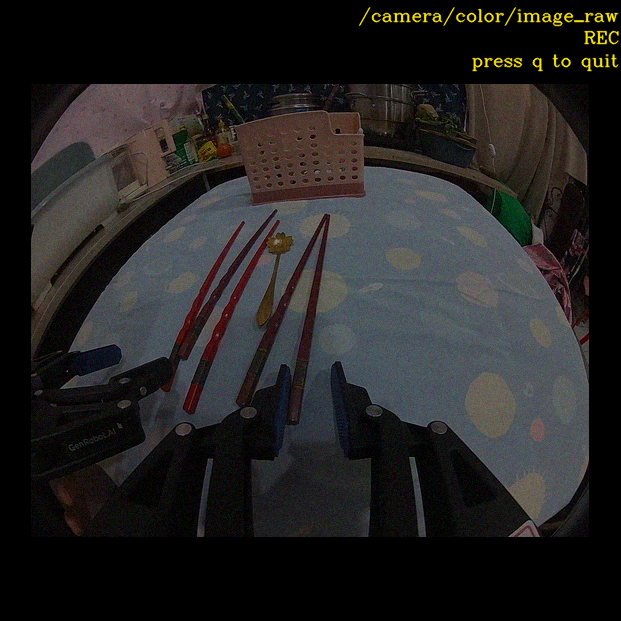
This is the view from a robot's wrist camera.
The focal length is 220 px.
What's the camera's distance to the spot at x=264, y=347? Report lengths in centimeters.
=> 14.1
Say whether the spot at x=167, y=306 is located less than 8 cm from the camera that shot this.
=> No.
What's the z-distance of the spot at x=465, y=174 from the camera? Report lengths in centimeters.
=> 43.3
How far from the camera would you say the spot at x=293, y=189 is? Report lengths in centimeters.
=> 29.2
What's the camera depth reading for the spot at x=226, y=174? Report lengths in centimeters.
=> 67.4
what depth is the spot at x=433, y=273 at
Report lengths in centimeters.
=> 17.3
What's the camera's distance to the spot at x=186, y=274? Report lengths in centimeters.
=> 21.5
